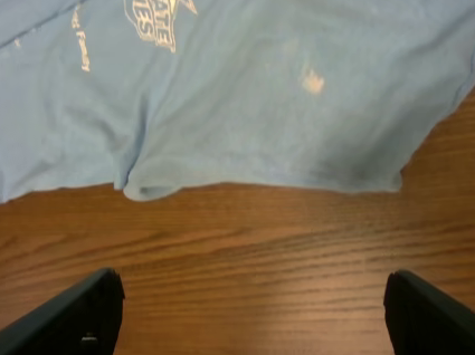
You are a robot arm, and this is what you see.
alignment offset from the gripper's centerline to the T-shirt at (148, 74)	left 85 mm / up 10 mm
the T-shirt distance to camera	290 mm
